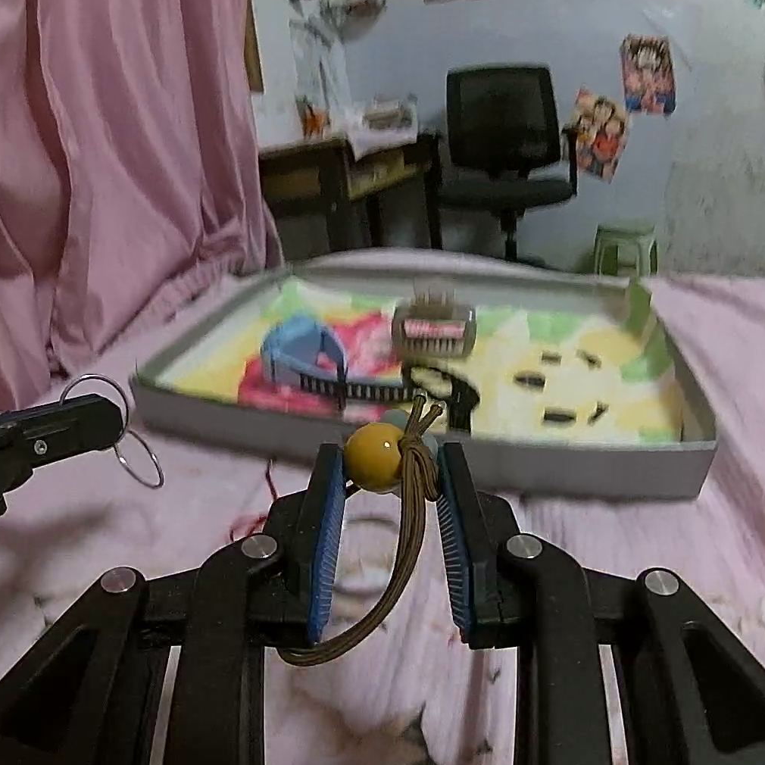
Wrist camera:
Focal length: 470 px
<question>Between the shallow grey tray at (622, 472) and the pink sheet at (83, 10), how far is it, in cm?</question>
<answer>107.4 centimetres</answer>
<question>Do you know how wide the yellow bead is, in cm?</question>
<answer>1.4 centimetres</answer>
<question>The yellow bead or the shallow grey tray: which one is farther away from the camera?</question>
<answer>the shallow grey tray</answer>
